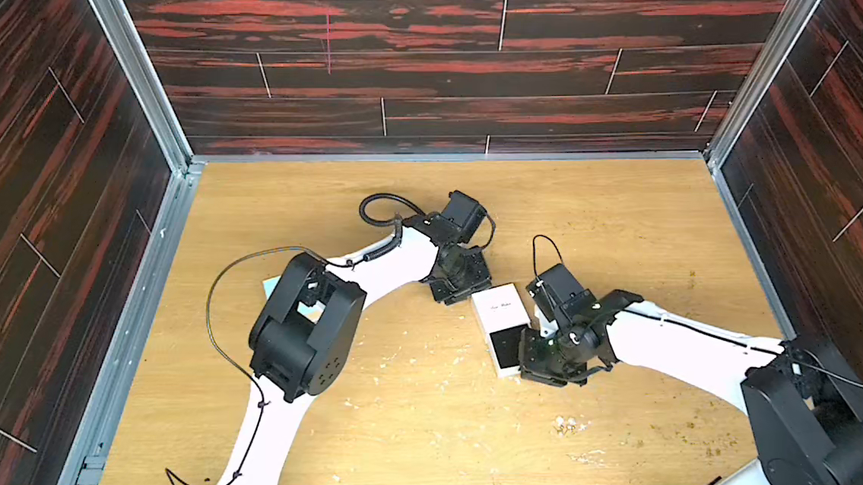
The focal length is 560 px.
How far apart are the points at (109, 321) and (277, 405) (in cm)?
58.7
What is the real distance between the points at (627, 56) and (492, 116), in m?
0.28
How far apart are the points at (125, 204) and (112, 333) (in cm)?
23.6
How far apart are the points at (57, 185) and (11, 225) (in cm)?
11.2
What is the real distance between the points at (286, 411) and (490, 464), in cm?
38.5
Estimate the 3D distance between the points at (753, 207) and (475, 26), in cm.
67.6
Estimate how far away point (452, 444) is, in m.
0.85
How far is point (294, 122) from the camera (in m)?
1.17
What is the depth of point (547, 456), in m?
0.84
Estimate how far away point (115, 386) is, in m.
0.94
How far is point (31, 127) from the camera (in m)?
0.80
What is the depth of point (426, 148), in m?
1.25
